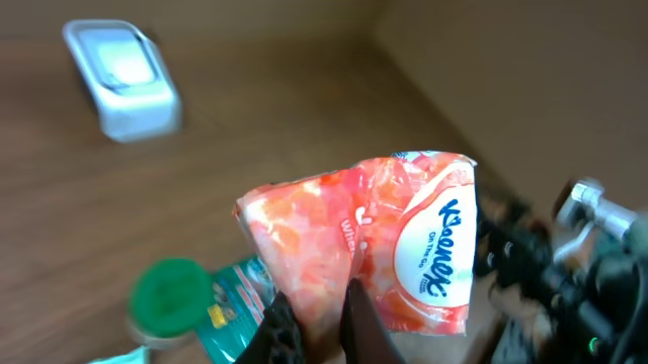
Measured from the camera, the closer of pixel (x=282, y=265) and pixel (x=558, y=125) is pixel (x=282, y=265).
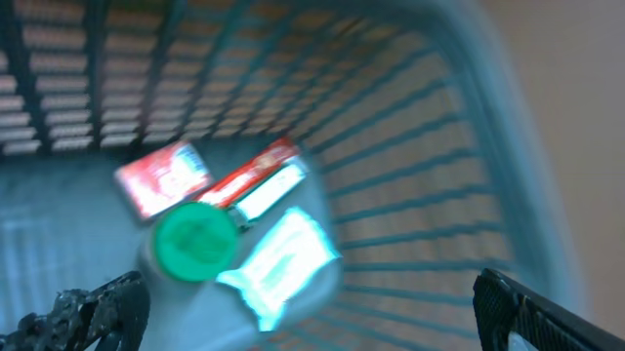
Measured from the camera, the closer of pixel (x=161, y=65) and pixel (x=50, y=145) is pixel (x=161, y=65).
